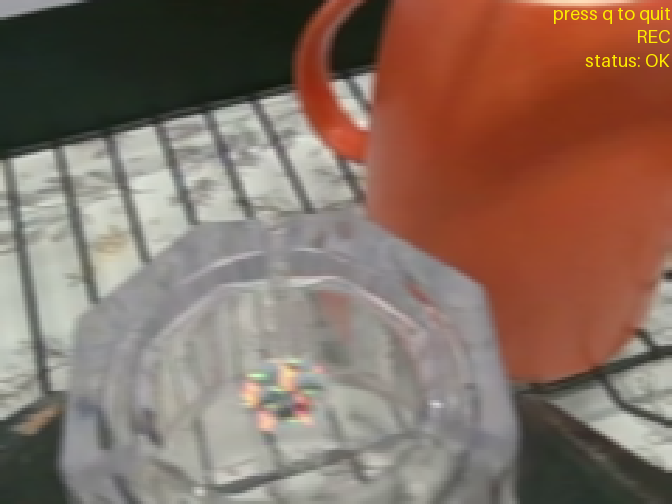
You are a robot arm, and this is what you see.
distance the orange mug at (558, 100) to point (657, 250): 2 inches
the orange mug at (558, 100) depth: 7 inches
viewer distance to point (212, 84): 12 inches
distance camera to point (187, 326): 5 inches
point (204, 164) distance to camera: 13 inches
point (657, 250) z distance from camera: 8 inches
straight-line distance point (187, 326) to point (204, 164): 8 inches
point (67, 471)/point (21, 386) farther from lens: point (21, 386)
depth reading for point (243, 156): 13 inches
